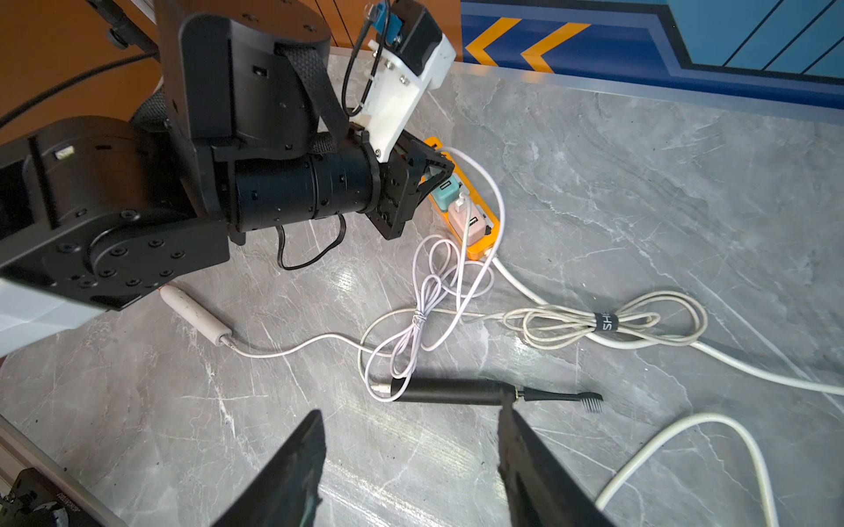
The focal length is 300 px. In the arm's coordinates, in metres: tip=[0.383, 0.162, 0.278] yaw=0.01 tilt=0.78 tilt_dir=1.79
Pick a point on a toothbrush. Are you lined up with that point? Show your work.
Toothbrush: at (449, 391)
Spot straight below the gripper: (461, 373)
Error right in the picture ≈ -0.012 m
Error up in the picture ≈ -0.016 m
Picture right, in the arm's axes = (cos(yaw), sin(yaw)) = (cos(0.01), sin(0.01)) = (1.000, 0.010)
Picture up, in the arm's axes = (-sin(yaw), cos(yaw)) = (-0.010, 1.000)
Move = error right * picture right + error up * picture up = -0.012 * (1.000, 0.010) + (-0.016) * (-0.010, 1.000) = (-0.012, -0.016) m
Target = tip + move = (0.383, 0.162) + (-0.012, -0.016) = (0.371, 0.146) m
Distance to move = sqrt((-0.012)^2 + (-0.016)^2) = 0.02000 m
Lined up (within 0.02 m)? 0.02000 >= 0.02, so no
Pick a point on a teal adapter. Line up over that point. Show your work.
Teal adapter: at (442, 192)
Spot straight below the gripper: (461, 373)
Error right in the picture ≈ -0.008 m
Error up in the picture ≈ 0.178 m
Picture right, in the arm's axes = (cos(yaw), sin(yaw)) = (cos(0.01), sin(0.01)) = (1.000, 0.010)
Picture up, in the arm's axes = (-sin(yaw), cos(yaw)) = (-0.010, 1.000)
Move = error right * picture right + error up * picture up = -0.008 * (1.000, 0.010) + 0.178 * (-0.010, 1.000) = (-0.010, 0.178) m
Target = tip + move = (0.383, 0.162) + (-0.010, 0.178) = (0.373, 0.340) m
Distance to move = sqrt((-0.010)^2 + 0.178^2) = 0.178 m
Lined up already (within 0.02 m)? 0.178 >= 0.02, so no
